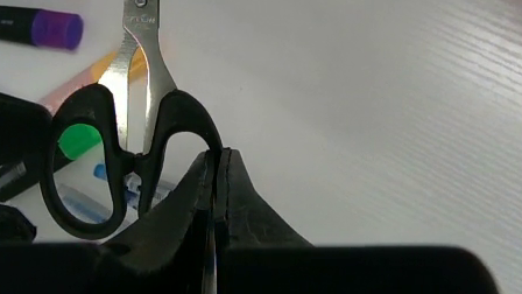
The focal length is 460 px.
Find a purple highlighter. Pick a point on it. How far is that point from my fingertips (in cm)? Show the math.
Where the fingertips would meet: at (220, 161), depth ≈ 14.9 cm
Purple highlighter: at (36, 27), depth ≈ 31.9 cm
Ahead = object depth - fingertip depth = 31.9 - 14.9 = 17.0 cm
Right of the fingertips ≈ -13.4 cm
Down from the fingertips ≈ -7.1 cm
Total distance = √(ahead² + right² + down²) = √(17.0² + (-13.4)² + (-7.1)²) = 22.8 cm
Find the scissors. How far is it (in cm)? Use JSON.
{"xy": [98, 104], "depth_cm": 14.1}
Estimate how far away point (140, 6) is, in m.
0.135
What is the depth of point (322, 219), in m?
0.261
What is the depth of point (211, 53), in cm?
29.1
